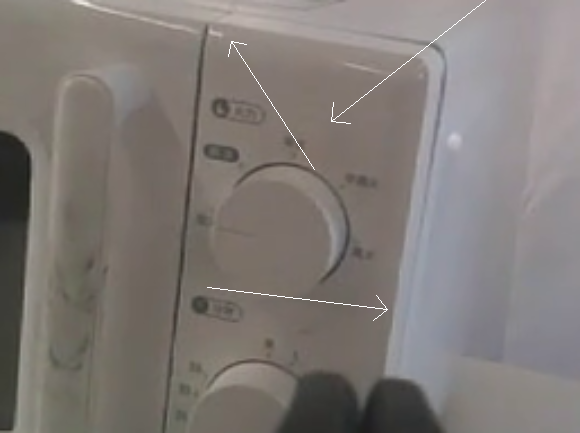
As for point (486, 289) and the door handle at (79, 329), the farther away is point (486, 289).
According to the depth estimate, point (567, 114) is 79.9cm from the camera.
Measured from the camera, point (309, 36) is 37.3cm away.
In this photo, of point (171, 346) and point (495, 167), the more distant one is point (495, 167).
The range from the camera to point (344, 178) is 37.3cm.
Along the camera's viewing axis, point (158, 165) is 39.2cm out.
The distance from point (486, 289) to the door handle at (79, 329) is 50.7cm.
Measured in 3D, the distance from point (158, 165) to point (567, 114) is 48.5cm.
